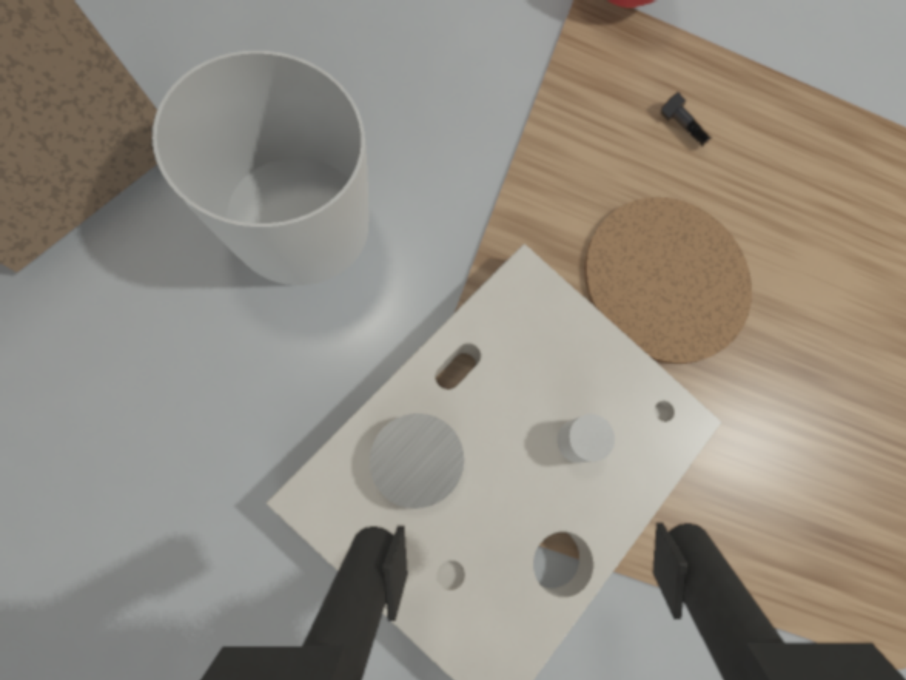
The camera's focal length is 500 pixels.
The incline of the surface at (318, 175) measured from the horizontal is 0°.
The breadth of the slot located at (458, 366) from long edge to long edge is 12 mm.
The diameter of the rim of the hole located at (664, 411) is 10 mm.
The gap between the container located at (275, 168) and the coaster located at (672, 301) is 113 mm.
